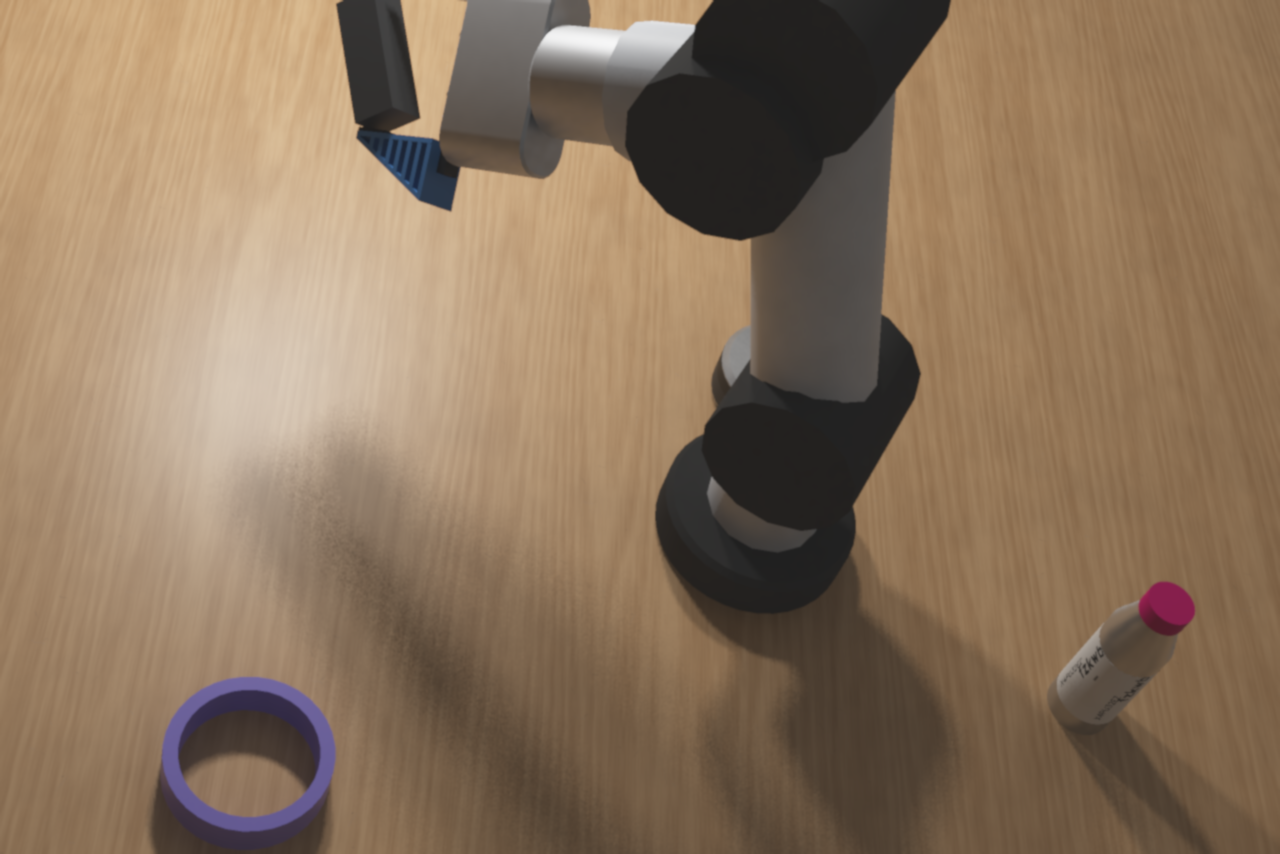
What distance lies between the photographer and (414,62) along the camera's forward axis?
1373 mm

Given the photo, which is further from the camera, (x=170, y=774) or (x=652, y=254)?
(x=652, y=254)

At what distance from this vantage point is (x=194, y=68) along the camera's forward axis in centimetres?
131.1

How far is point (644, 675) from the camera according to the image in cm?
109.9

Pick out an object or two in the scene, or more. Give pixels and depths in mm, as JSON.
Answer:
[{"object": "bottle", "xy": [1120, 659], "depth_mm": 1090}]

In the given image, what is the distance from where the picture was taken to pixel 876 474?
1242mm

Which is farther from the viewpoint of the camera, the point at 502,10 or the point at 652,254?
the point at 652,254

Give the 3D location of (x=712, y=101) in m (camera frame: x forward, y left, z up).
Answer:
(0.876, -0.035, 0.158)

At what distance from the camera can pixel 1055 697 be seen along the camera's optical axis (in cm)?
115.3

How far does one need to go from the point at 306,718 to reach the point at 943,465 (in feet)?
1.619

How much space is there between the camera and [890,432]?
1.072 metres

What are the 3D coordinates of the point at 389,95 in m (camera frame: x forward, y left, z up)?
(1.037, 0.144, 0.190)

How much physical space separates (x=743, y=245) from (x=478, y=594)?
0.380 m

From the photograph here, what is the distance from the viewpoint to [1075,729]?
1.151 m

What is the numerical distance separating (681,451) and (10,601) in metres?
0.419

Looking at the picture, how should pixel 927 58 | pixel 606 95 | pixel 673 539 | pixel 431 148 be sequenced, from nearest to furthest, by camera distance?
pixel 606 95, pixel 431 148, pixel 673 539, pixel 927 58

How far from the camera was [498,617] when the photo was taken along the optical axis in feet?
3.602

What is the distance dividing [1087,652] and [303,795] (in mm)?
485
